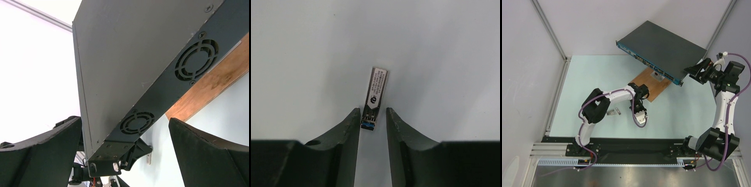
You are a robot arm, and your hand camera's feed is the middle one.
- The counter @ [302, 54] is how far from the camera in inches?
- 5.3 in, roughly.
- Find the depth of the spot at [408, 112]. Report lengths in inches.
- Close to 5.7 in.
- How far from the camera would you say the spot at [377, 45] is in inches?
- Around 4.9 in.
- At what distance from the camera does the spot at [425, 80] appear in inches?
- Its depth is about 5.2 in.
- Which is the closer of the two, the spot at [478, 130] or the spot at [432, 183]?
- The spot at [432, 183] is nearer the lens.
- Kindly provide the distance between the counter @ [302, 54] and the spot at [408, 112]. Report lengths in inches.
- ~4.0 in
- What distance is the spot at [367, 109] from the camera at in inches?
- That's 5.7 in.
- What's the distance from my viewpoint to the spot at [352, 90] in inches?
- Its depth is about 5.6 in.
